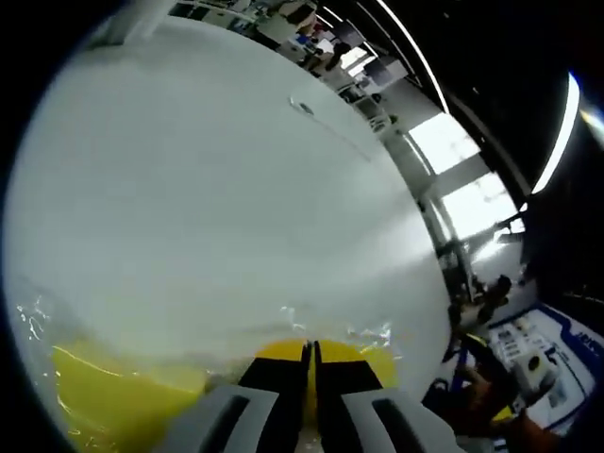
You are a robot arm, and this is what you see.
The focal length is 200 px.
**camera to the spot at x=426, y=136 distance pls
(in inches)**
157.8 inches

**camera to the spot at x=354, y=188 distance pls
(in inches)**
12.9 inches

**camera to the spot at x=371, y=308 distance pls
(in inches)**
8.6 inches

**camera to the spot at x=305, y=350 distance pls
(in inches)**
3.8 inches

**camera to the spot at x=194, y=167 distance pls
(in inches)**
5.1 inches

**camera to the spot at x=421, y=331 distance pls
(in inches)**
12.3 inches

